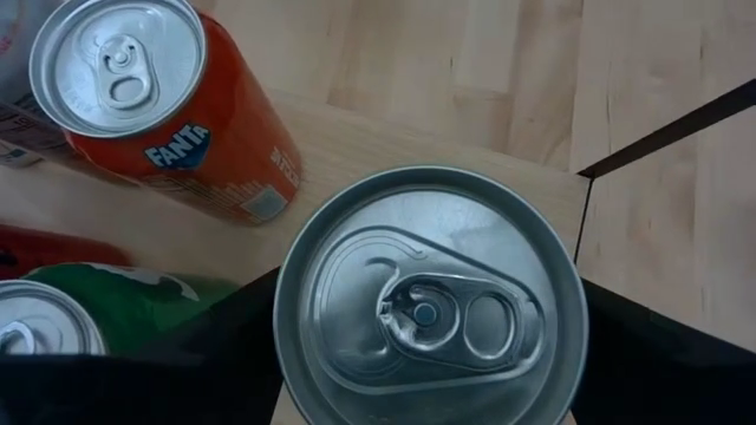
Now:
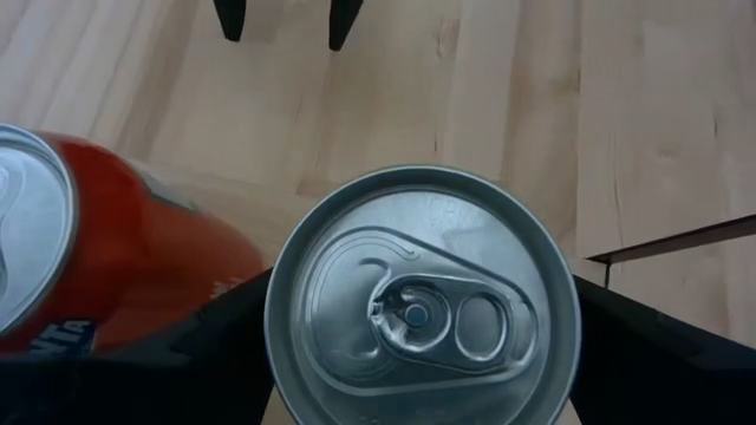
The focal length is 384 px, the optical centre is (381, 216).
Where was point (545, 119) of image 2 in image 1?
[549, 42]
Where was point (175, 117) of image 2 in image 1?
hidden
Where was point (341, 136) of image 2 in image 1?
[368, 53]
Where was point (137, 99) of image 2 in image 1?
hidden
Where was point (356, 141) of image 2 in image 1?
[380, 57]
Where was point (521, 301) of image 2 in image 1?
moved
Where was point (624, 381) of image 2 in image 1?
on the gripper
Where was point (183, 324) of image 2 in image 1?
on the gripper
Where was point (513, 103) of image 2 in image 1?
[521, 27]
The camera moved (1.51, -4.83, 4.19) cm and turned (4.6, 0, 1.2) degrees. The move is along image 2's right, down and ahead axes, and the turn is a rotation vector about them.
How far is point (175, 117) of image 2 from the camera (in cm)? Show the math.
Same point in image 1: hidden, so can't triangulate
Estimated depth ≈ 27.8 cm
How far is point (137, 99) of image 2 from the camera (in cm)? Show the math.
Same point in image 1: hidden, so can't triangulate
Estimated depth ≈ 28.3 cm
